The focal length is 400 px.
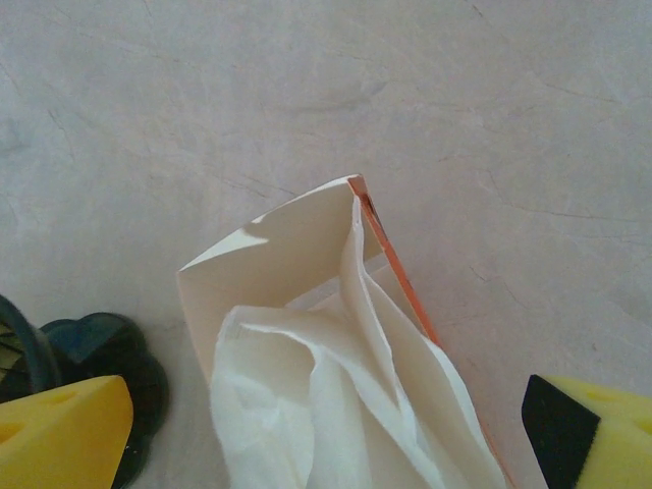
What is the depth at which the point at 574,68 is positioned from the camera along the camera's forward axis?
0.672 ft

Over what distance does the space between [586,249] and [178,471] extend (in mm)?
223

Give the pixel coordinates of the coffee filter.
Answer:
(340, 392)

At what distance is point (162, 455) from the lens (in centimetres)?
20.1

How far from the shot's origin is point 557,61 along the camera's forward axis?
0.681 ft

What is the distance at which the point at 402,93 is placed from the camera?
222mm

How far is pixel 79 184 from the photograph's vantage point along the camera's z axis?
254 millimetres

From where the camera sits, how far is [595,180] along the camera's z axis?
190 mm

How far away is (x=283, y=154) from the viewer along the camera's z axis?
8.98 inches

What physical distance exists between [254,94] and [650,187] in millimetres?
212

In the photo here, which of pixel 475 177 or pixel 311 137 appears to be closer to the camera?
pixel 475 177

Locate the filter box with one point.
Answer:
(267, 254)

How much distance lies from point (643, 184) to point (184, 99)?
10.02 inches

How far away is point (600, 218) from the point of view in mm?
185

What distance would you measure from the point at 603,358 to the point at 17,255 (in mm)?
327

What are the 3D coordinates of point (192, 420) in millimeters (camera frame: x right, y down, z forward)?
(-66, 88, 202)

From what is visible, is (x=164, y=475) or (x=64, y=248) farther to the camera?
(x=64, y=248)

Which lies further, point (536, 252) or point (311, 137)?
point (311, 137)

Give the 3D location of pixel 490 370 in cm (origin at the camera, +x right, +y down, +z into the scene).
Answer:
(7.6, 5.6, 17.9)
